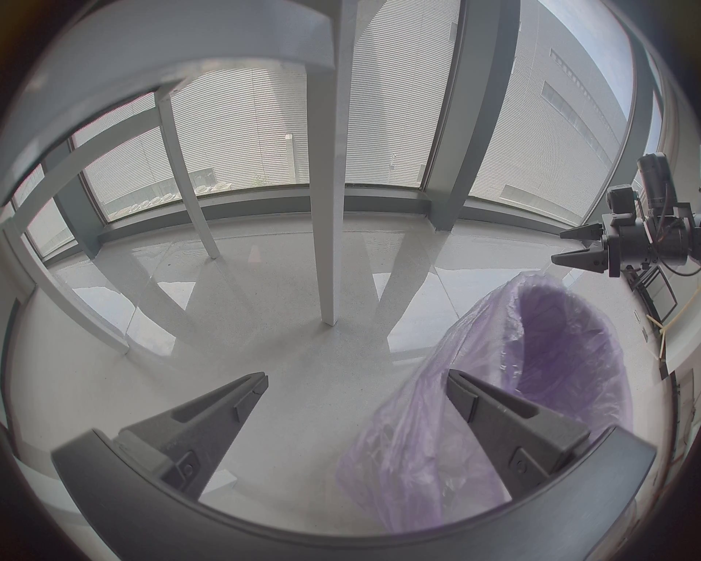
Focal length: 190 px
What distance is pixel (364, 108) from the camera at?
39.7 cm
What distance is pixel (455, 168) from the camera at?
42.1 cm
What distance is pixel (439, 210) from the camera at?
53.0 cm
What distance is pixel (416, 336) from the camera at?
34.4 cm
